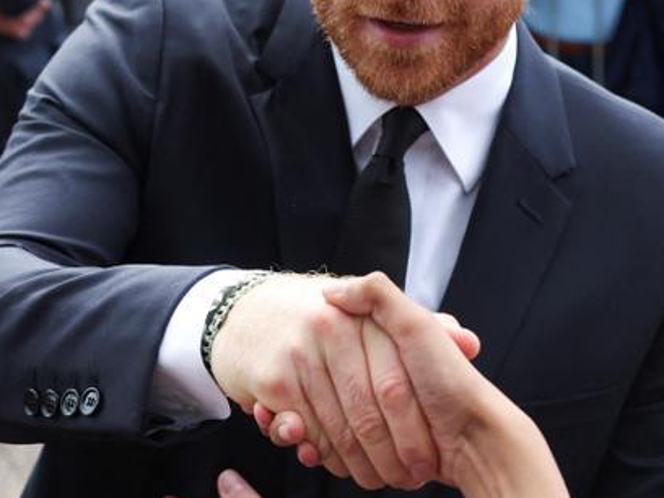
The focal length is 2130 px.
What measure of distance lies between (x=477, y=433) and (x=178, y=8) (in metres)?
0.80

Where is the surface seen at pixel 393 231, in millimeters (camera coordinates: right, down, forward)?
(72, -20, 2516)

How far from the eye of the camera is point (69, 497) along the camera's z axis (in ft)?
8.51

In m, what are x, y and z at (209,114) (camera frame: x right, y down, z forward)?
(-0.15, -0.16, 2.56)

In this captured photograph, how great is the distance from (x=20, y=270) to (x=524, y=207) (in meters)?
0.60

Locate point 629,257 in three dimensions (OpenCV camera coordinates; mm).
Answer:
(357, 11, 2547)

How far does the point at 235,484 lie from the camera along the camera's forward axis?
7.93ft

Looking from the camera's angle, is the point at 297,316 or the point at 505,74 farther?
the point at 505,74

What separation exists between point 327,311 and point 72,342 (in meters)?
0.34

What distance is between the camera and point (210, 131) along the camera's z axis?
8.39ft

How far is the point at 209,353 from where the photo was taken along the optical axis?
2246 millimetres

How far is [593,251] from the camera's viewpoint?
8.34 feet

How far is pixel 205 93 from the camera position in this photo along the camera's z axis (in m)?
2.56

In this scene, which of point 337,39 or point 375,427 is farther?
point 337,39

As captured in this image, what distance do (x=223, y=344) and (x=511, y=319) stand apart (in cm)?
43

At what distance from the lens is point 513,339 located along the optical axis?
8.18 ft

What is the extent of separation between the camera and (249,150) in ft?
8.34

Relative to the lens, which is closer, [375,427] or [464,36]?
[375,427]

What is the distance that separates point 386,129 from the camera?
8.29ft

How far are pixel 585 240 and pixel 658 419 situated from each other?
233 millimetres

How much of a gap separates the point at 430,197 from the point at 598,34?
241 inches
